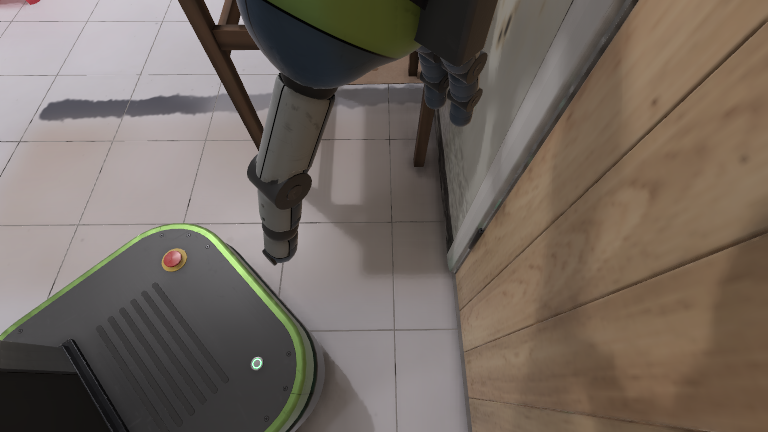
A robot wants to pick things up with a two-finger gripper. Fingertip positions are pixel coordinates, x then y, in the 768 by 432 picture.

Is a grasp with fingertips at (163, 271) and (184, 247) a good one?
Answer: Yes

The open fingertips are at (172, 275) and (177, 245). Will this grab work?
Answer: Yes

